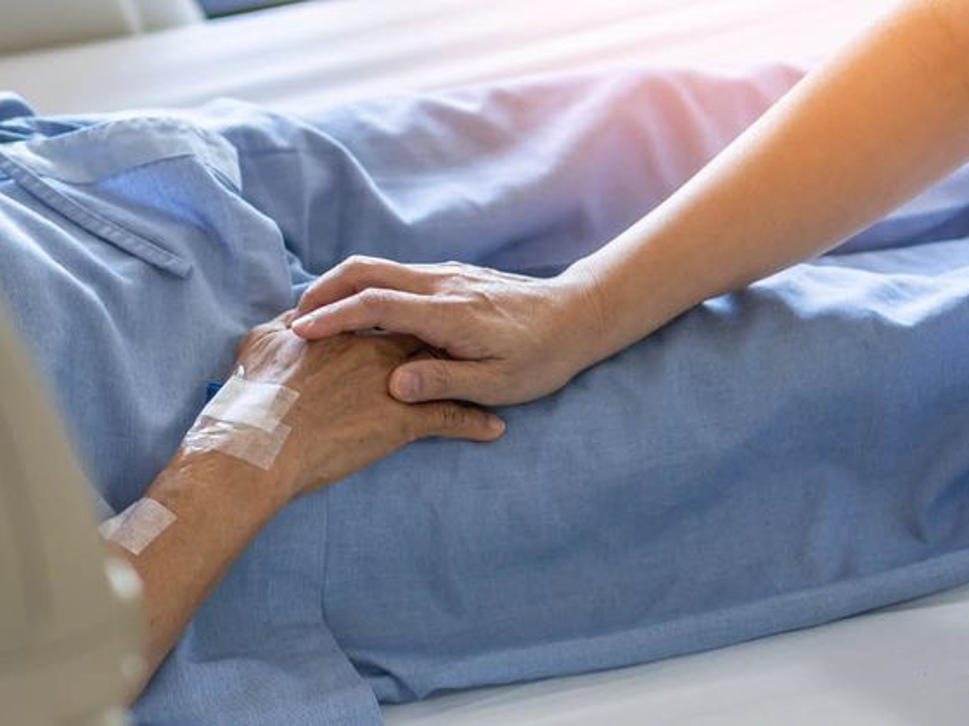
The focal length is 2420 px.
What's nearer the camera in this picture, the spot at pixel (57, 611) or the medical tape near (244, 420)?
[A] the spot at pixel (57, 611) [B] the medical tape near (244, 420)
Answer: A
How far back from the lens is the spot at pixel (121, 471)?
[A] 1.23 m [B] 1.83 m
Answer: A
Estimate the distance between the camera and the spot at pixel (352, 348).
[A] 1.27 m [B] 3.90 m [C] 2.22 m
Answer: A
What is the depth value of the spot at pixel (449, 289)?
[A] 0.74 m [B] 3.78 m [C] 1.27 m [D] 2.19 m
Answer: C
